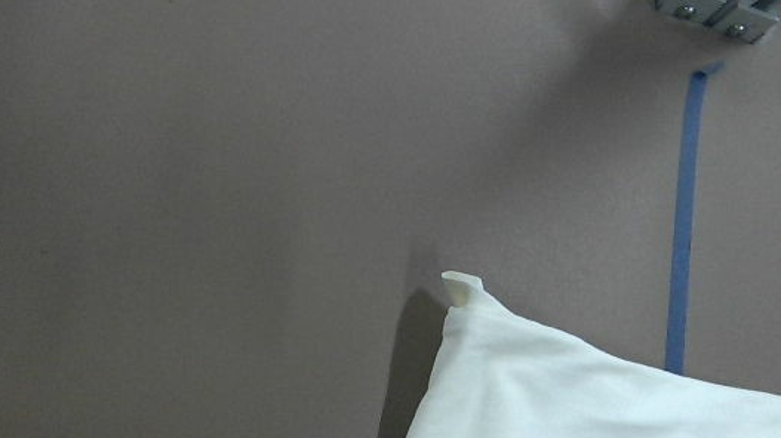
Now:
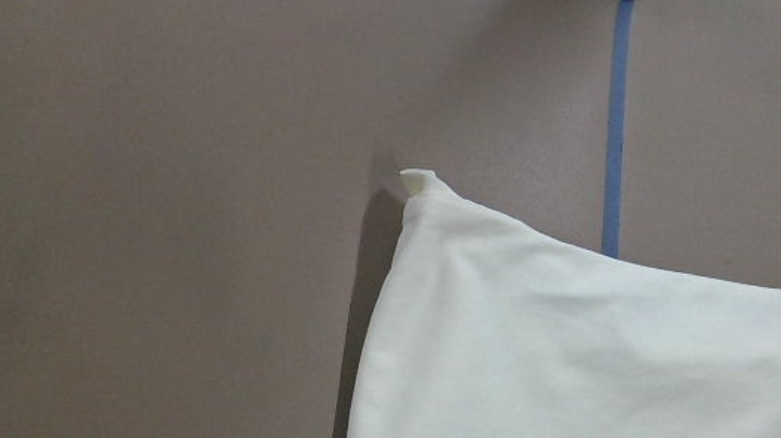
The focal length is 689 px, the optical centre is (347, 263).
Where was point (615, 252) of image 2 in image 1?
[681, 366]
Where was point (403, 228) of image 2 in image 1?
[443, 341]
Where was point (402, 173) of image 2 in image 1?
[444, 277]
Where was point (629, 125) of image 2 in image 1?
[699, 219]
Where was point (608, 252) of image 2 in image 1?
[673, 366]
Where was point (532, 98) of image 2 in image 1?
[592, 188]
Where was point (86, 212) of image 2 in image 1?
[92, 317]
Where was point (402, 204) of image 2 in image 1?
[443, 312]
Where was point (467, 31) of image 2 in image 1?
[521, 112]
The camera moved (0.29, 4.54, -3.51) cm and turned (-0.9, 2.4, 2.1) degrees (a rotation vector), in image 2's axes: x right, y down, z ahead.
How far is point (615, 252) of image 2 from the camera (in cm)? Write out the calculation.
Match in image 1: (681, 366)
Lens distortion: small
Corrected for the turn = (681, 366) rotated by (0.9, -2.4, -2.1) degrees = (649, 342)
Disparity in y = 342 − 252 = 90 px
Pixels from centre = 342 − 263 = 79 px
Depth = (focal length × move down − pixels from centre × move ahead) ÷ disparity = (689 × 4.54 − 79 × (-3.51)) ÷ 90 = (3128.06 − (-277.29)) ÷ 90 = 3405.35 ÷ 90 = 37.8 cm
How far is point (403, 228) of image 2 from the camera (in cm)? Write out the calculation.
Match in image 1: (443, 341)
Lens distortion: small
Corrected for the turn = (443, 341) rotated by (0.9, -2.4, -2.1) degrees = (416, 327)
Disparity in y = 327 − 228 = 99 px
Pixels from centre = 327 − 263 = 64 px
Depth = (focal length × move down − pixels from centre × move ahead) ÷ disparity = (689 × 4.54 − 64 × (-3.51)) ÷ 99 = (3128.06 − (-224.64)) ÷ 99 = 3352.7 ÷ 99 = 33.9 cm
